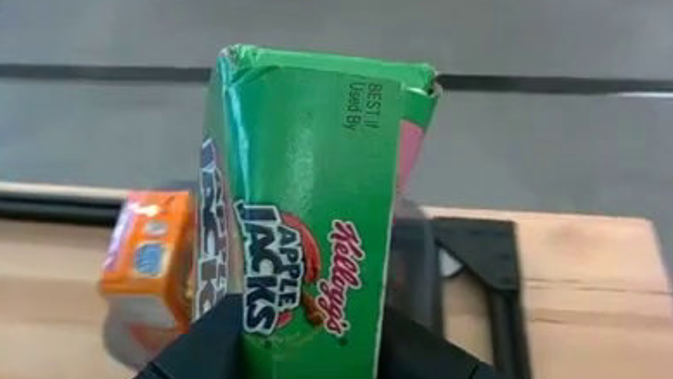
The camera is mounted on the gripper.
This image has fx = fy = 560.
Operator: Is the green carton @ <301, 267> more distant from the camera than 0.06 metres?
a) Yes b) No
Robot: a) Yes
Operator: From where the camera is, is point <175, 19> the more distant one compared to point <481, 329>?
a) No b) Yes
Robot: b) Yes
Operator: Range to point <331, 120>?
a) 0.08 metres b) 0.03 metres c) 0.06 metres d) 0.04 metres
Robot: a) 0.08 metres
